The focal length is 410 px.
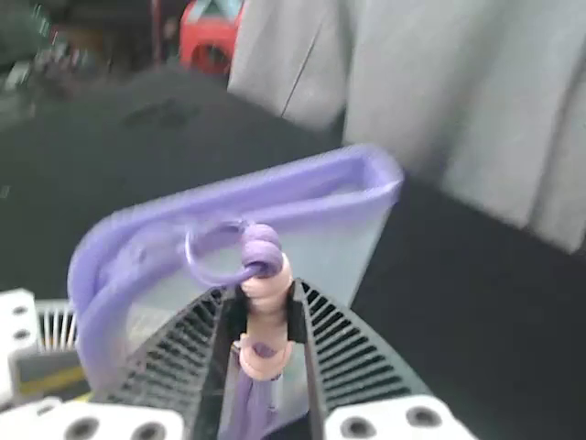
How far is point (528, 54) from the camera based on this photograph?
0.420 metres

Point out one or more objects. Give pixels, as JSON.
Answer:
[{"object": "ring", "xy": [214, 252]}, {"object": "pouch", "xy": [303, 221]}]

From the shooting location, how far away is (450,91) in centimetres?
47.9

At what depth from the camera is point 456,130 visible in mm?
495

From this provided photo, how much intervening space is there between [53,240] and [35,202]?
2.68 inches

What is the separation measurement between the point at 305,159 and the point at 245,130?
0.094 m

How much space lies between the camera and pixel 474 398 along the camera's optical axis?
0.302 meters

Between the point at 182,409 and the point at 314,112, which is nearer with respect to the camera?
the point at 182,409

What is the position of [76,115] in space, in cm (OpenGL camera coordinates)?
(-27.9, 13.0, -54.9)

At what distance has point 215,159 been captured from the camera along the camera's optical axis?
1.583 ft

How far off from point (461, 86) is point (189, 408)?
0.482 metres

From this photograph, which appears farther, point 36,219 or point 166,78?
point 166,78

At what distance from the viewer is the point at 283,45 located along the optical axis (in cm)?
58.7

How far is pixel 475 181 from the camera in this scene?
0.501 meters

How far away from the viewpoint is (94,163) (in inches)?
18.94

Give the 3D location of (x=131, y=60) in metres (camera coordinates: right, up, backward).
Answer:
(-0.768, 0.754, -2.043)

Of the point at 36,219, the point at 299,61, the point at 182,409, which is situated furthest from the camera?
the point at 299,61

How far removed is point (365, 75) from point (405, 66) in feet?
0.171
